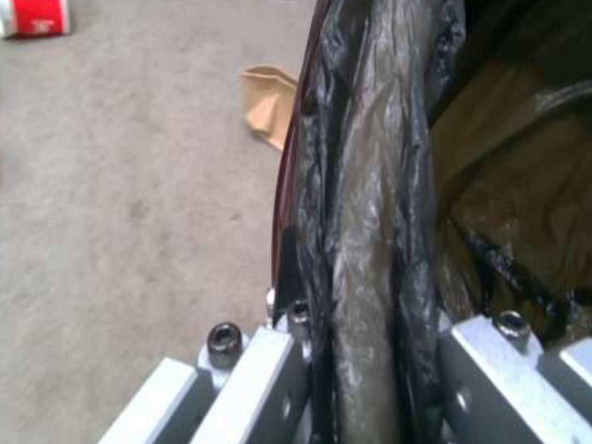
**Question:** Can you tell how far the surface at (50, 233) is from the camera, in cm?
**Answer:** ~50.5cm

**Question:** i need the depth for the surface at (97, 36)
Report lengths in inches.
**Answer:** ~29.6in

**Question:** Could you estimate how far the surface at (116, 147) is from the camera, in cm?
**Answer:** ~59.9cm

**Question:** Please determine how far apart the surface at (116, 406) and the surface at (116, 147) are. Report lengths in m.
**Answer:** ~0.306m

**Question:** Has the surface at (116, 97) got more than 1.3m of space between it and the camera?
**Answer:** nope

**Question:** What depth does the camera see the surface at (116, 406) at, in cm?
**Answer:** ~40.4cm

